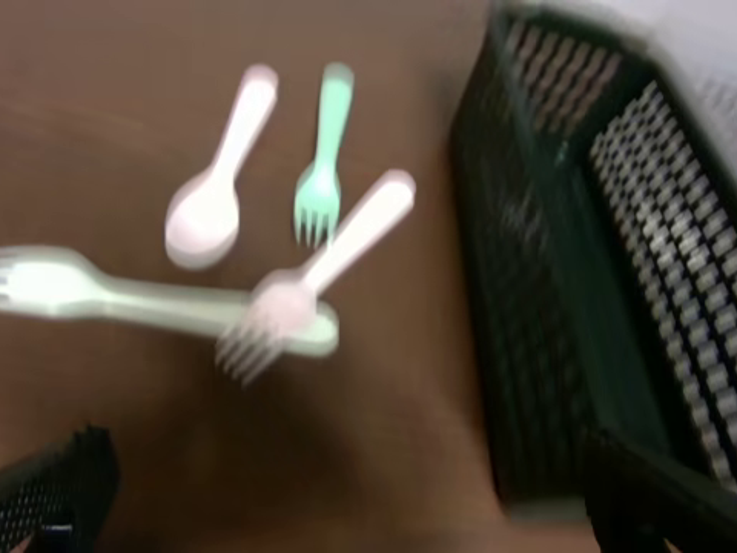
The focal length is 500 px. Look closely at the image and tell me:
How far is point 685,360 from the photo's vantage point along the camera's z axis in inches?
10.35

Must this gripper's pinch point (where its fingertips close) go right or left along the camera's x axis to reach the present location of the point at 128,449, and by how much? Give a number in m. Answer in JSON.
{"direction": "left", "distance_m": 0.085}

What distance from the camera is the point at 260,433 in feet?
0.659

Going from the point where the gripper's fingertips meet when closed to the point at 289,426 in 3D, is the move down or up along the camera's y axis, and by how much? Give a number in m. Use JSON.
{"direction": "down", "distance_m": 0.029}

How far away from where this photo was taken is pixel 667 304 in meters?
0.281

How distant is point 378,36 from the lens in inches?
15.67

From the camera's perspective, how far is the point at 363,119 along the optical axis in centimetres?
33.3

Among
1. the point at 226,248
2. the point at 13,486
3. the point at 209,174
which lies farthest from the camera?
the point at 209,174

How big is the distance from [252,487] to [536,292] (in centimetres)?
13.5

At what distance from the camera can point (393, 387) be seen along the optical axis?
232 millimetres

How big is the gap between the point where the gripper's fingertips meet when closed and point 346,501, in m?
0.117

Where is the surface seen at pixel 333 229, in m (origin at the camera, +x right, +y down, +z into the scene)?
(-0.019, -0.025, 0.270)

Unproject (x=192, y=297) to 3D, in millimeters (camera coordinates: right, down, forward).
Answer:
(-80, 9, 223)

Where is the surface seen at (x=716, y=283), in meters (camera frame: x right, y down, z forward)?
(0.173, 0.003, 0.256)

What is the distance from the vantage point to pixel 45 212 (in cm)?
22.3

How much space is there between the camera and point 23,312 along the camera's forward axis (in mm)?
195

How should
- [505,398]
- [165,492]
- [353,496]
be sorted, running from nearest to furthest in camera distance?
[165,492]
[353,496]
[505,398]

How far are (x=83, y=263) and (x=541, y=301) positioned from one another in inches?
7.70

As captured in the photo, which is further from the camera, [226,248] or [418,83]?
[418,83]

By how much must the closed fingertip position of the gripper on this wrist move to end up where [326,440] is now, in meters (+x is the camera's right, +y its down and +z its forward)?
(-0.012, 0.035, 0.114)

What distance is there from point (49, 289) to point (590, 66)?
338 mm

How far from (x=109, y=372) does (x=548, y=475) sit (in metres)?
0.173

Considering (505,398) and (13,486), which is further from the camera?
(505,398)

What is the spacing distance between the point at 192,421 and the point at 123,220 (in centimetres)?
10.5

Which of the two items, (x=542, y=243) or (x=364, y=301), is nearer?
(x=542, y=243)

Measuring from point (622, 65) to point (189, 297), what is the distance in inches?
12.03

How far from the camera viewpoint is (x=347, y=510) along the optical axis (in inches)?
7.72
